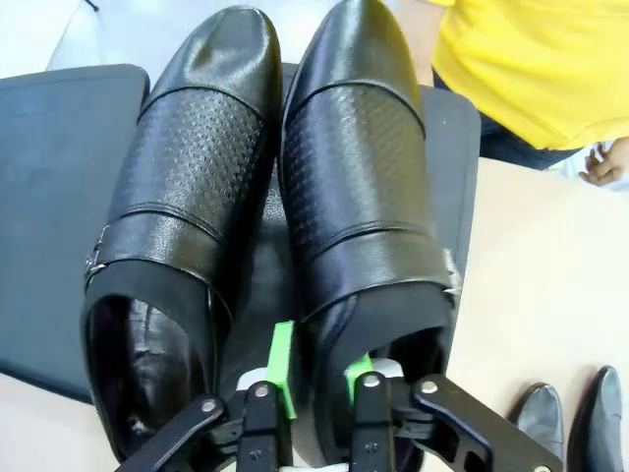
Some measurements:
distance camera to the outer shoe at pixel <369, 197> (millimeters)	134
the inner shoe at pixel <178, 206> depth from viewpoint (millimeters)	141
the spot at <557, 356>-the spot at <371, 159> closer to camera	spot at <371, 159>
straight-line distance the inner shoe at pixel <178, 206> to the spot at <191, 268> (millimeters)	27
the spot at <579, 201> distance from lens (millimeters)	365
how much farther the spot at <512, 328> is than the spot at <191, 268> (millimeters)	194
